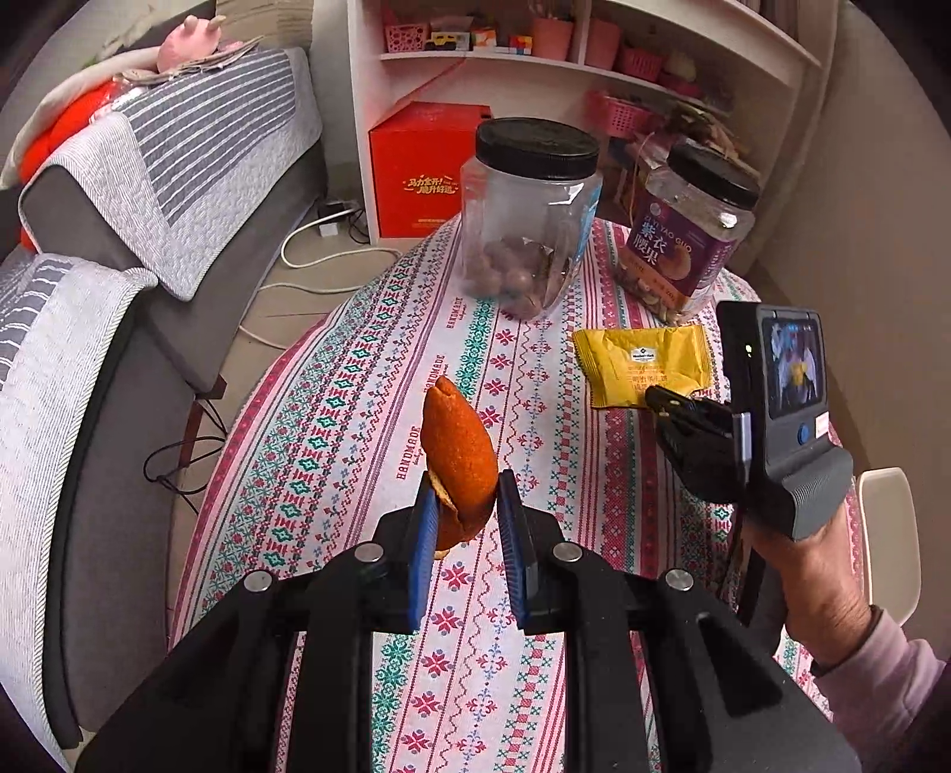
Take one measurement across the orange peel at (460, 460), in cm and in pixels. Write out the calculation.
Real span ≈ 2.2 cm
Opposite edges: (427, 466), (496, 455)
Span in pixels = √((496 − 427)² + (466 − 455)²) = 70 px
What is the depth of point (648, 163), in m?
0.648
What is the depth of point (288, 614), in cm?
6.2
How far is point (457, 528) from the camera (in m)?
0.118
